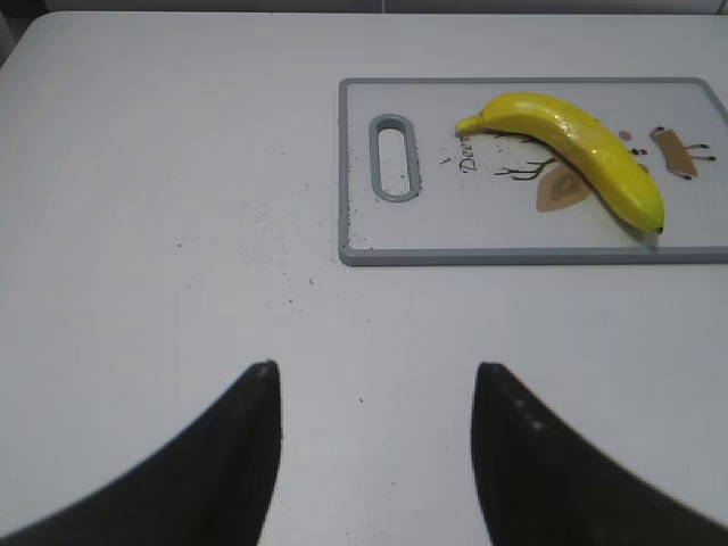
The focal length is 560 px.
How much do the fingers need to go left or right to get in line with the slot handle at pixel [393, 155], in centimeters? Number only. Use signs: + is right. 1.8
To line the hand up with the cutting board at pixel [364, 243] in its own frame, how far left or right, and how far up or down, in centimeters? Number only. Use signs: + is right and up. [-0.6, -6.8]
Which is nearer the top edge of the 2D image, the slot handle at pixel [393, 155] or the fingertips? the slot handle at pixel [393, 155]
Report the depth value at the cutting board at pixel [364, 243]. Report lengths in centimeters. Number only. 42.6
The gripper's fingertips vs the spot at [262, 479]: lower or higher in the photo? higher
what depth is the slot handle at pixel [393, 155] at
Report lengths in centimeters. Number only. 49.4
